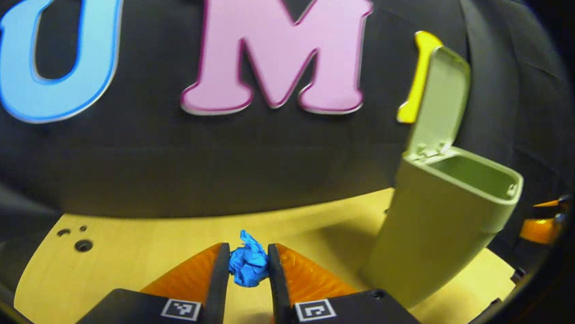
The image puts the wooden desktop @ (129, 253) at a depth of 34.4 cm.
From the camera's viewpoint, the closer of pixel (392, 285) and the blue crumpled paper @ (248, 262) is the blue crumpled paper @ (248, 262).
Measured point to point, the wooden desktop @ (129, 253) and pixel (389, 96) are 71.9 cm apart.
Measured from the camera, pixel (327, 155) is 49.7 cm away.
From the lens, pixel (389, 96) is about 46.7 cm away.
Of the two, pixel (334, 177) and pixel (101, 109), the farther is pixel (334, 177).
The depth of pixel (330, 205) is 66.2 cm.
